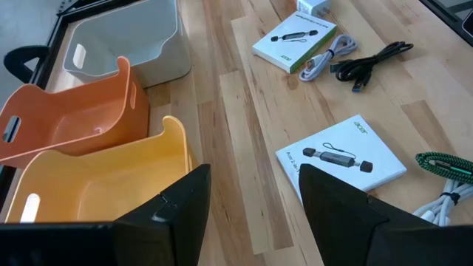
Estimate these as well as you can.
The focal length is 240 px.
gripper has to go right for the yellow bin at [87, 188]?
No.
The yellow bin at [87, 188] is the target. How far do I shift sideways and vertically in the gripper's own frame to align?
The gripper should go 22 cm to the left and 13 cm down.
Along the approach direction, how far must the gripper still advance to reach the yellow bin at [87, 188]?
19 cm ahead.
